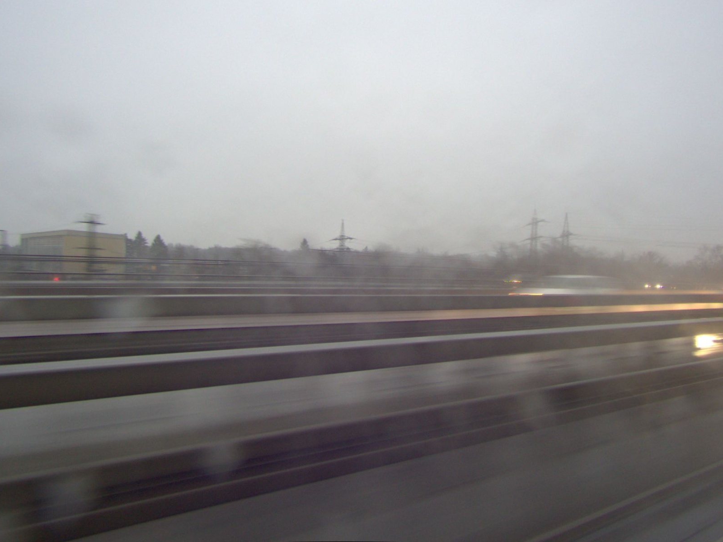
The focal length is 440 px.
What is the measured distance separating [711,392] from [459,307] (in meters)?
3.09

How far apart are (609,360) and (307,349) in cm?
423

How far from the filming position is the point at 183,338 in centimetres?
379

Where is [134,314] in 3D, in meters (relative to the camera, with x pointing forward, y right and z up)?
(3.34, -1.74, -0.32)

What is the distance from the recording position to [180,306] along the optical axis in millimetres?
3420

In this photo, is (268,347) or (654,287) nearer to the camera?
(268,347)

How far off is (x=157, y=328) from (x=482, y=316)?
142 inches

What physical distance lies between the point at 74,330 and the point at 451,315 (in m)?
3.96

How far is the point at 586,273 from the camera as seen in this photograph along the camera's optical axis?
59.1 feet

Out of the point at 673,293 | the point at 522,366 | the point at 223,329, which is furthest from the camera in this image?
the point at 673,293

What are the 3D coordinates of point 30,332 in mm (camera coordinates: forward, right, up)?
(3240, -2482, -442)

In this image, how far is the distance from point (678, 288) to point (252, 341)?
292 inches

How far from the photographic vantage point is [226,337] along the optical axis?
3981mm

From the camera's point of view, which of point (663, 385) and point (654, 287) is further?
point (654, 287)

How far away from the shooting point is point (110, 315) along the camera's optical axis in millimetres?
3117

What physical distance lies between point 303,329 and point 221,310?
95cm

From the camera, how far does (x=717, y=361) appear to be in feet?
15.6

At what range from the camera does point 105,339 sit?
10.5 ft

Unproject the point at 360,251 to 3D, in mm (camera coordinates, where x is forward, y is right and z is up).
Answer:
(25099, -72, 1059)

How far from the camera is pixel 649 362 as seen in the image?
4.50 meters

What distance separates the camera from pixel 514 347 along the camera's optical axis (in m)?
3.54

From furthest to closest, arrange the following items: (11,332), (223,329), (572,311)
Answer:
1. (572,311)
2. (223,329)
3. (11,332)

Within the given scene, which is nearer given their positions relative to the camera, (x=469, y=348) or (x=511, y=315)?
(x=469, y=348)
